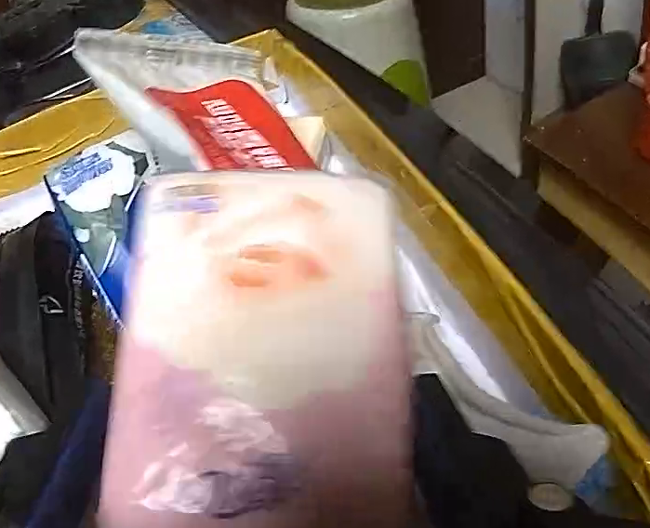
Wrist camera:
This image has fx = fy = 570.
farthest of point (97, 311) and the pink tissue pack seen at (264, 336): point (97, 311)
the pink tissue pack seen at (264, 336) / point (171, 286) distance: 2 cm
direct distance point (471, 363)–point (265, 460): 10 cm
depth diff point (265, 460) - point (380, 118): -20 cm
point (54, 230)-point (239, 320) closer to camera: point (239, 320)
